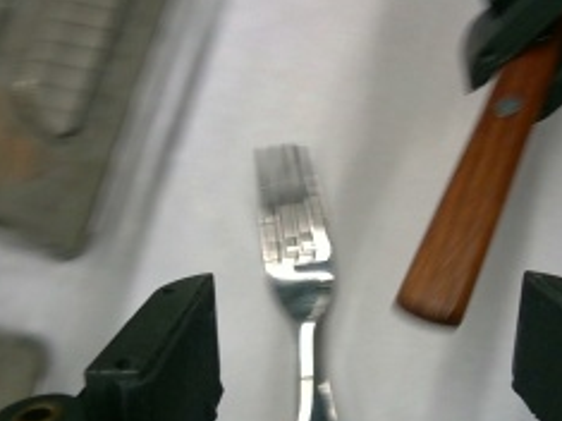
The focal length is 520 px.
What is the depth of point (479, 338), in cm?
18.5
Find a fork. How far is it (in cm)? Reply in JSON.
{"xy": [295, 230], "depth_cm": 19.9}
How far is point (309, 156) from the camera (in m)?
0.206
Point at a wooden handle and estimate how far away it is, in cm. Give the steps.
Location: (434, 293)
Edge pixels: (461, 156), (512, 176)
Span in the image = √((512 - 461)² + (176 - 156)²) = 55 px
Actual span ≈ 1.4 cm
Distance from the camera = focal length · actual span / span in the image = 520 · 1.4 / 55 = 13.2 cm
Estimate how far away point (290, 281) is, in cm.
19.4
